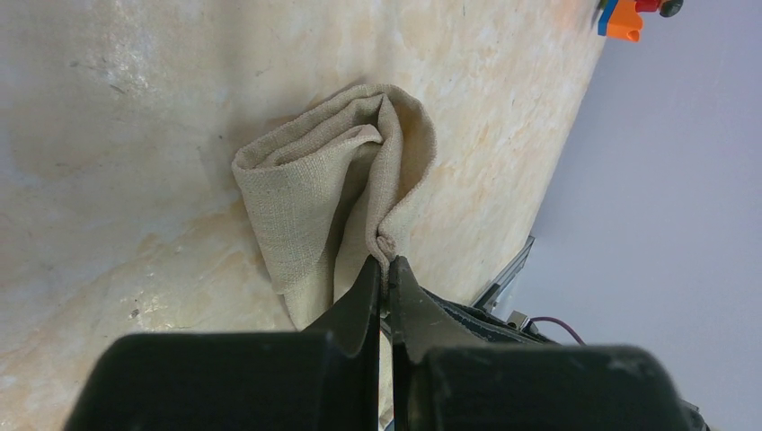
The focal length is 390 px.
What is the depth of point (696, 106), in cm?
60.9
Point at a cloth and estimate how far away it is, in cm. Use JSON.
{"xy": [332, 174], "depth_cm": 14.7}
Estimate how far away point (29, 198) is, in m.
0.092
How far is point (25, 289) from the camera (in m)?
0.099
